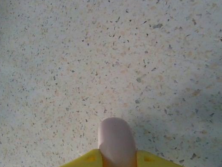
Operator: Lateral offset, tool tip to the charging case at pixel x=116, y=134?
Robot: left by 0.2 cm
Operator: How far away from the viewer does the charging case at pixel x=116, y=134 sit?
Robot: 9.0 cm
